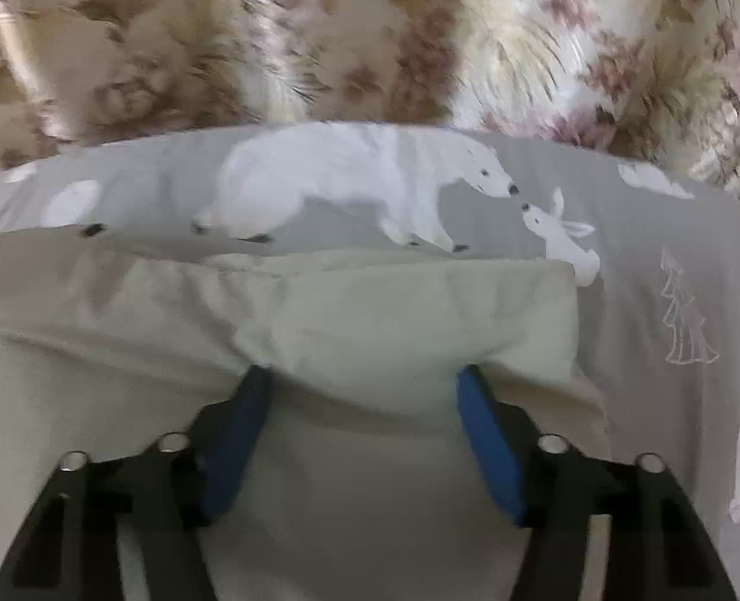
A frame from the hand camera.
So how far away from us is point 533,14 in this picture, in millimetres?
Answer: 205 millimetres or so.
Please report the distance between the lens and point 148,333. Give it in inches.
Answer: The camera is 4.7 inches from point 148,333.
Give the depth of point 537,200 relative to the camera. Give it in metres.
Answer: It's about 0.190 metres away.
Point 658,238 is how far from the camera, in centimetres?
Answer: The camera is 17.6 centimetres from point 658,238.
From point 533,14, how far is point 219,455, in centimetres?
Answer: 34.1 centimetres or so.
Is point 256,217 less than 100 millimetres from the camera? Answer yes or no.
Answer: No.
